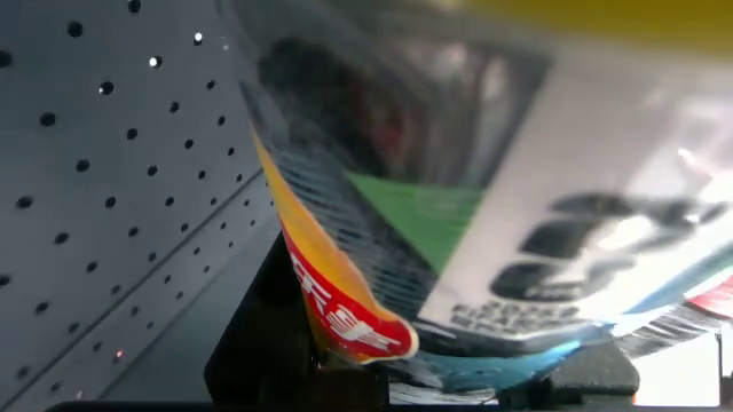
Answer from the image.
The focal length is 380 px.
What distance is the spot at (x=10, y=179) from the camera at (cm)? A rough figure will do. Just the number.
14
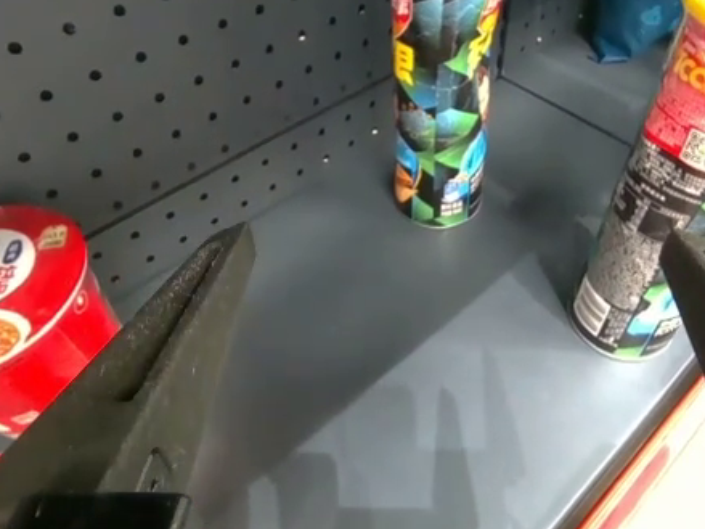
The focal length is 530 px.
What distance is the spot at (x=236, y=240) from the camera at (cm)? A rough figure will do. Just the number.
12
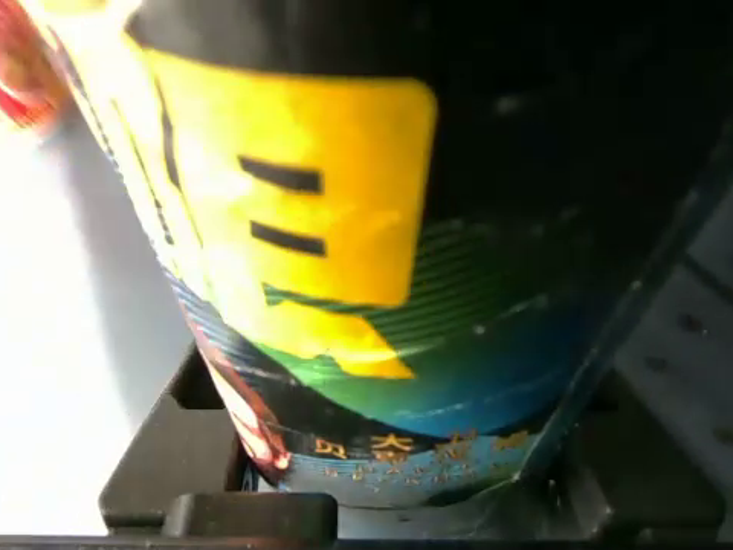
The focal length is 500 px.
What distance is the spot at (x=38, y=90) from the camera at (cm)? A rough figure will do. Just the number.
28
